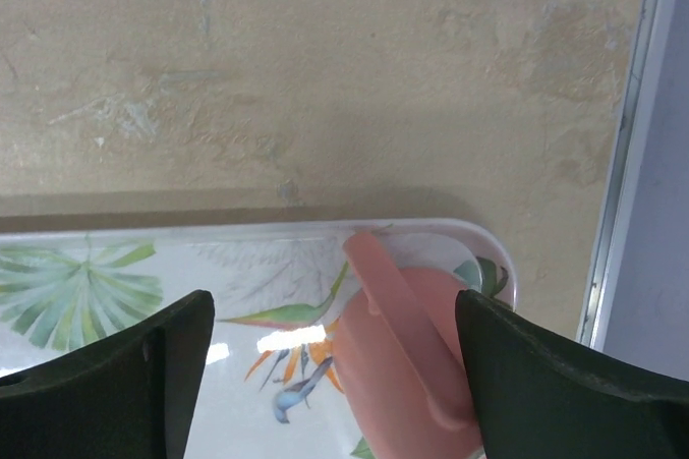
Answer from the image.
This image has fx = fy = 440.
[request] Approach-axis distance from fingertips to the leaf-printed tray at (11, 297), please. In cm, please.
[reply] About 2.2 cm, forward only.
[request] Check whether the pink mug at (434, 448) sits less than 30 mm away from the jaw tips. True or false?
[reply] False
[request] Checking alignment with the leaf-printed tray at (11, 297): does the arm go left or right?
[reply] That's left.
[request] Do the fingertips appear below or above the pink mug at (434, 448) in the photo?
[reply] The fingertips appear above the pink mug at (434, 448) in the photo.
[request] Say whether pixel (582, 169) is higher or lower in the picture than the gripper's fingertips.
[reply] Pixel (582, 169) is higher in the picture.
